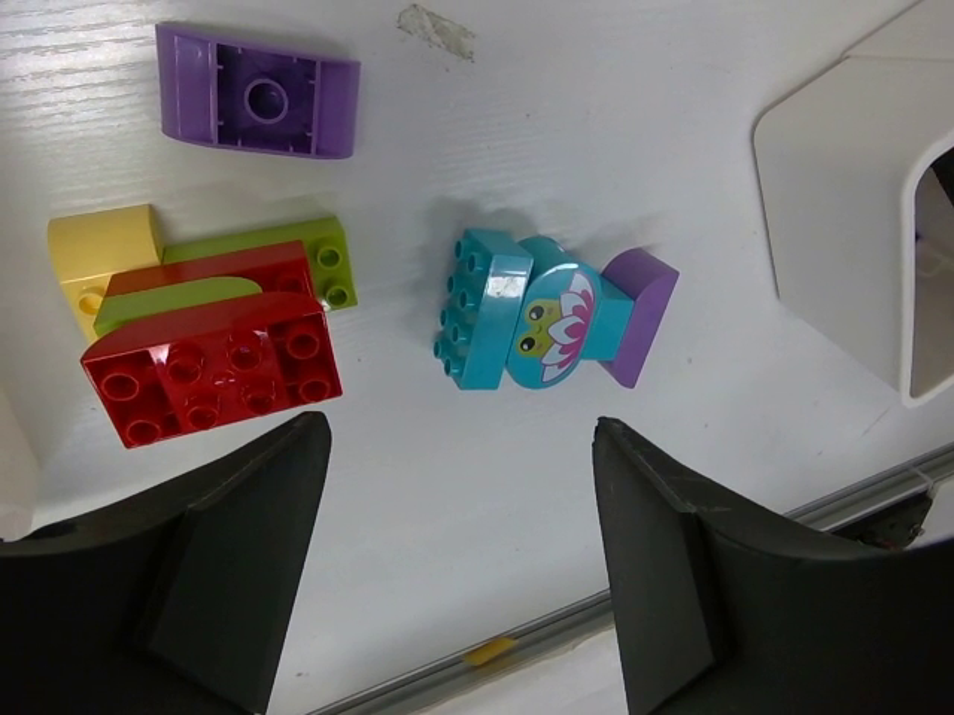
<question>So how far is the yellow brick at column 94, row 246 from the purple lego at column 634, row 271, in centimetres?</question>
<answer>Approx. 21.9 cm.</answer>
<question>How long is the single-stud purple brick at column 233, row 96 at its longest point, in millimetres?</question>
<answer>Approx. 60 mm.</answer>
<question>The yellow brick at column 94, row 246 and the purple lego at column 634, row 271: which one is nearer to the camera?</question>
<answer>The yellow brick.</answer>
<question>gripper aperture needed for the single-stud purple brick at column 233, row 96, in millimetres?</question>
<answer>Approx. 31 mm.</answer>
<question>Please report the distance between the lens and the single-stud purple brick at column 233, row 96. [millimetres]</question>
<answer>Approx. 181 mm.</answer>
